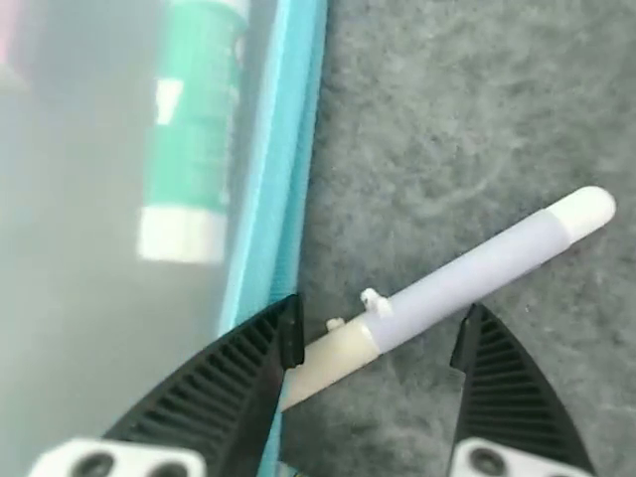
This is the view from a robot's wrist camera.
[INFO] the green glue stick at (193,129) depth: 0.13 meters.
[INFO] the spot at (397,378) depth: 0.13 meters.
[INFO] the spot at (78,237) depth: 0.13 meters.
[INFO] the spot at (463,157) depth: 0.12 meters.
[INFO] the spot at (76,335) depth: 0.13 meters.
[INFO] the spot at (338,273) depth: 0.13 meters.
